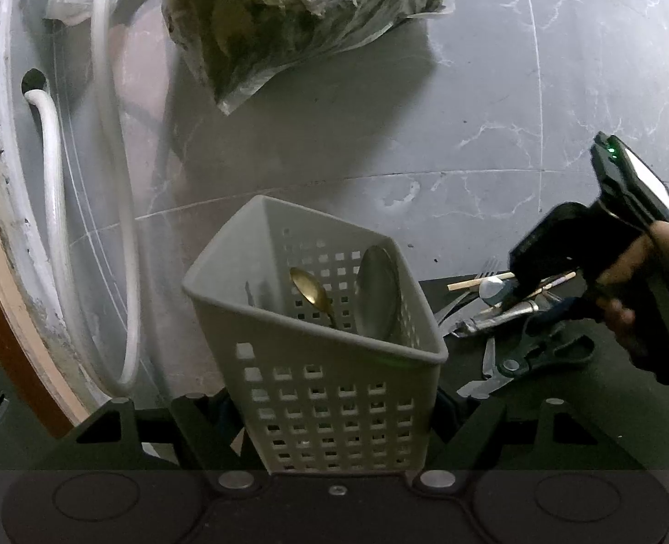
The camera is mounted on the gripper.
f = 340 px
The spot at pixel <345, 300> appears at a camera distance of 193 mm.
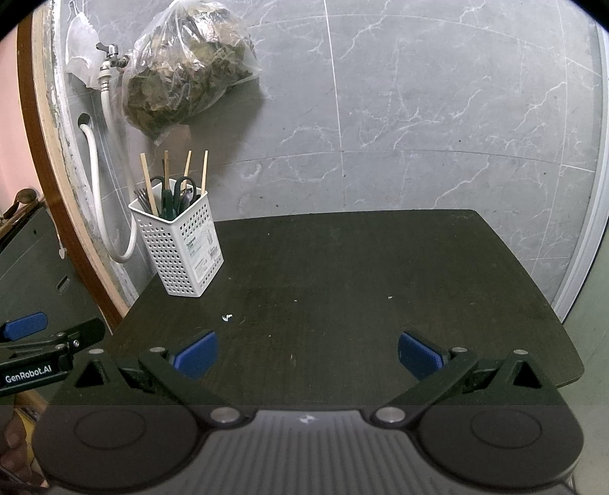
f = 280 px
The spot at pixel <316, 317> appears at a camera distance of 380 mm.
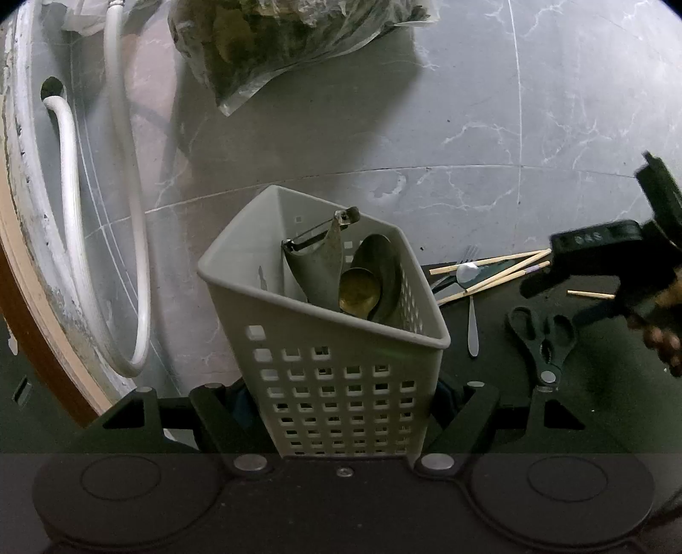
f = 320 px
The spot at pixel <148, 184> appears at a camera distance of 345 mm.
